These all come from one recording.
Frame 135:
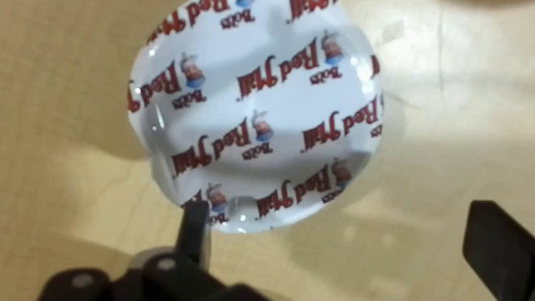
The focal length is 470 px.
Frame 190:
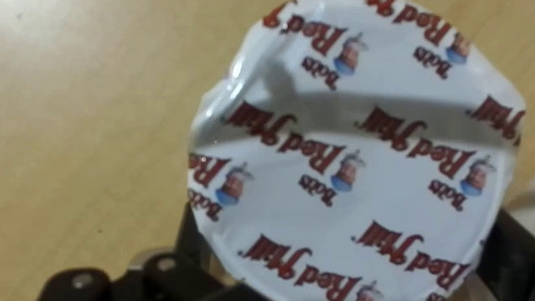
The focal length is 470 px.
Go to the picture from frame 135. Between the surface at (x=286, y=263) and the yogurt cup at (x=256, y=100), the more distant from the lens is the surface at (x=286, y=263).
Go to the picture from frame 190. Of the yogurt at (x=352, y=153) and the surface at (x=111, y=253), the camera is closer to the yogurt at (x=352, y=153).
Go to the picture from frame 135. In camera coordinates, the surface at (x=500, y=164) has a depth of 302 millimeters.
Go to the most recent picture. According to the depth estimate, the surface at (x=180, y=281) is 106 millimeters from the camera.
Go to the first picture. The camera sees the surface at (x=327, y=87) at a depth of 181 millimeters.
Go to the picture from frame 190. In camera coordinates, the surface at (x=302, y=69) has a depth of 124 millimeters.
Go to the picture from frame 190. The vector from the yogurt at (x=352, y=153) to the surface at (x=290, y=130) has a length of 18 millimeters.
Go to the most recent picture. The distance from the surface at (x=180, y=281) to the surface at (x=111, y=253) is 115 millimeters.
